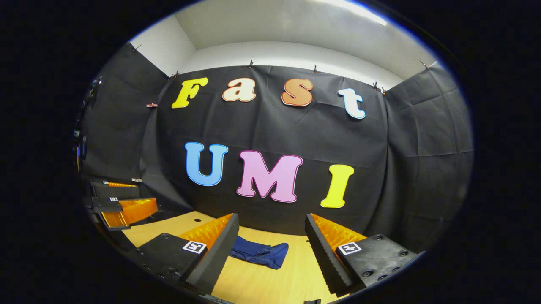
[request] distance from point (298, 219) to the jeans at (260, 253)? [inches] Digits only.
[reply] 13.8
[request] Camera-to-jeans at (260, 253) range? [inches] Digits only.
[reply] 20.7
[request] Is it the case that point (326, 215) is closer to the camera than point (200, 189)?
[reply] yes
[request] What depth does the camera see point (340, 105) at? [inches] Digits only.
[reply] 28.4
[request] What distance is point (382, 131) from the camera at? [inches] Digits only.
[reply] 27.6
